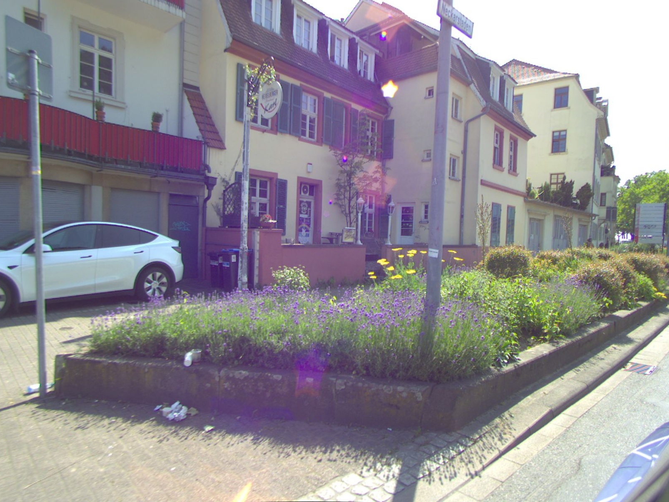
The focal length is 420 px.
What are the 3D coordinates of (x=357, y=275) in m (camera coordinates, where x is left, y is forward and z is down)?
(-0.69, 12.84, 0.72)

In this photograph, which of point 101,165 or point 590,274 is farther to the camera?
point 101,165

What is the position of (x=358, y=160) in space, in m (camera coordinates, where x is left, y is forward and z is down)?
(-0.89, 15.32, -3.23)

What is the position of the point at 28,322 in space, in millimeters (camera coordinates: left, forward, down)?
(4933, 6433, 1103)

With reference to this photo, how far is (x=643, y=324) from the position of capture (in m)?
7.62

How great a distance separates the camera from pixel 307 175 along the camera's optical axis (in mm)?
15157

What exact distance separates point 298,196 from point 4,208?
8674 mm

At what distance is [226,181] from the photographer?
39.1ft

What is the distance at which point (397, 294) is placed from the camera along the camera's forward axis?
15.7 feet

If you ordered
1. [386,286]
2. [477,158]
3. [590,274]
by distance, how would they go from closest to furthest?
[386,286] → [590,274] → [477,158]

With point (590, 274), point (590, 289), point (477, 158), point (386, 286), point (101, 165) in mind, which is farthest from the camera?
point (477, 158)

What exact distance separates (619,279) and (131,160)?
11.3m

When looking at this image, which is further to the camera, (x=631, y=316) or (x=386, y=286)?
(x=631, y=316)

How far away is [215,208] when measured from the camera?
12.1 meters

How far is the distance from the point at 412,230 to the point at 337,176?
416cm

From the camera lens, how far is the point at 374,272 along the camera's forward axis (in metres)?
5.46

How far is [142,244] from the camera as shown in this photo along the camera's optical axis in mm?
8504

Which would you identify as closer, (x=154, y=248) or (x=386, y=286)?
(x=386, y=286)

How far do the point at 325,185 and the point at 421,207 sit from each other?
4.38 m

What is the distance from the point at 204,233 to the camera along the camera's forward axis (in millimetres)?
11890

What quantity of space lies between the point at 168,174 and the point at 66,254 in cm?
402

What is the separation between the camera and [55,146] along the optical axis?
8.43 m

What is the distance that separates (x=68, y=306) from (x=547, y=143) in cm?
3770
